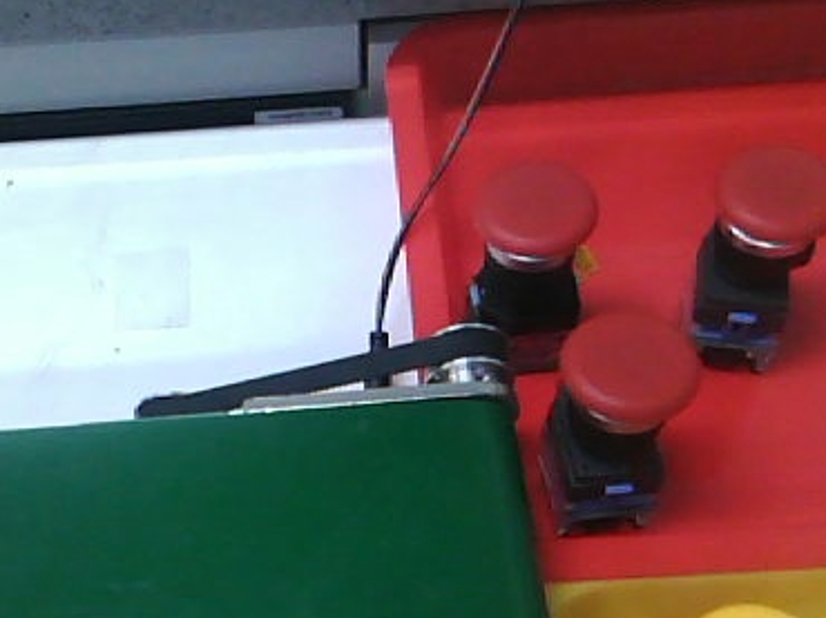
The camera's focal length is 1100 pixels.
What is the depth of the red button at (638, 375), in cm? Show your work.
True size: about 3.5 cm
Opposite edges: (585, 323), (674, 411)
Size in pixels = sqrt((674 - 585)^2 + (411 - 323)^2) = 125 px
Distance = focal length * true size / size in pixels = 1100 * 3.5 / 125 = 30.8 cm
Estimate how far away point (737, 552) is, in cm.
32.4
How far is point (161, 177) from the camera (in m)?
0.470
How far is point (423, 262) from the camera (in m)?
0.394
